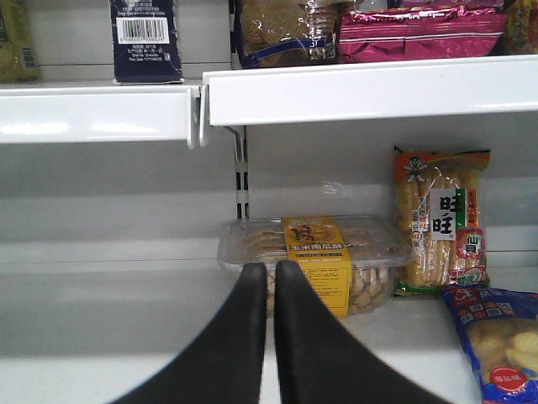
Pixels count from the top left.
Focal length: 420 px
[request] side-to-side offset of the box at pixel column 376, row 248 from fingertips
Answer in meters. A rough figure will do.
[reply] 0.13 meters right
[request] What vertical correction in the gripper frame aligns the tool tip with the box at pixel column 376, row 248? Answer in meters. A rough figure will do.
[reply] 0.18 meters down
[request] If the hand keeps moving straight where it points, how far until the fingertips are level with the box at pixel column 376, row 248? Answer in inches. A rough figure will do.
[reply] 14 inches
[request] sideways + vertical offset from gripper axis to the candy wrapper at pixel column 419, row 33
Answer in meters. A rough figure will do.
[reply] 0.12 meters right, 0.07 meters up
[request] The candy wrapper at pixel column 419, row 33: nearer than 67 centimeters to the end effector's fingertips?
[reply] yep
